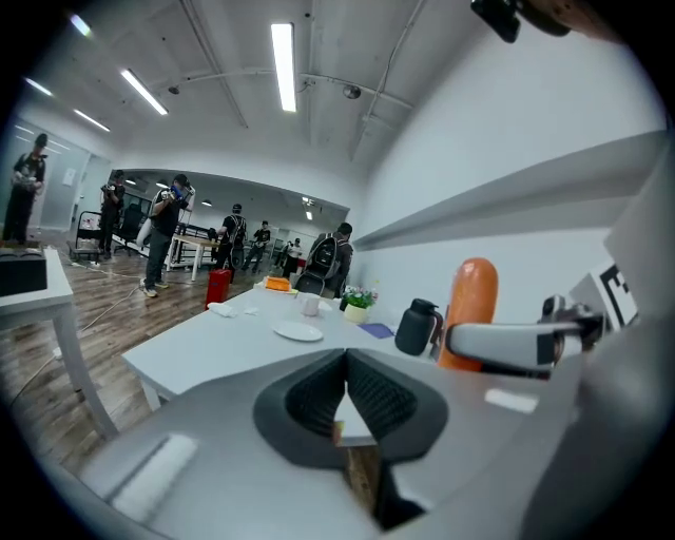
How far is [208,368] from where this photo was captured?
0.233 metres

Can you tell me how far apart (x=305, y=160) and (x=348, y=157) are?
87.5 centimetres

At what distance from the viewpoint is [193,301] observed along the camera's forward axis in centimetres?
173.2

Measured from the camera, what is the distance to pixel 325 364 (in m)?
0.084

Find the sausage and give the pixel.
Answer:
(467, 311)

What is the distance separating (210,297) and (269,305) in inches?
60.58

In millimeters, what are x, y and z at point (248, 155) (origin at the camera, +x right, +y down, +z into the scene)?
(-1752, -2210, 2432)

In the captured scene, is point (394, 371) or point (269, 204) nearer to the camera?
point (394, 371)

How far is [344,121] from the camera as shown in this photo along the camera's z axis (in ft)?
6.591

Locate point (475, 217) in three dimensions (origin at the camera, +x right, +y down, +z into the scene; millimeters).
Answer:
(716, -275, 667)

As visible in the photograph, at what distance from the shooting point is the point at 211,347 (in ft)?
0.972

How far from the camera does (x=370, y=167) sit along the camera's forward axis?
285.9 centimetres

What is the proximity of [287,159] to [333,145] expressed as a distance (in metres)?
0.952

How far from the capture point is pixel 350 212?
2933 mm

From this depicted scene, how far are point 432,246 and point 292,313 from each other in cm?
97.0

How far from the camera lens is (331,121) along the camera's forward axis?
2052 millimetres

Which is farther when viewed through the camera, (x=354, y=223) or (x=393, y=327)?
(x=354, y=223)

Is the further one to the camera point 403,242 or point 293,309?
point 403,242
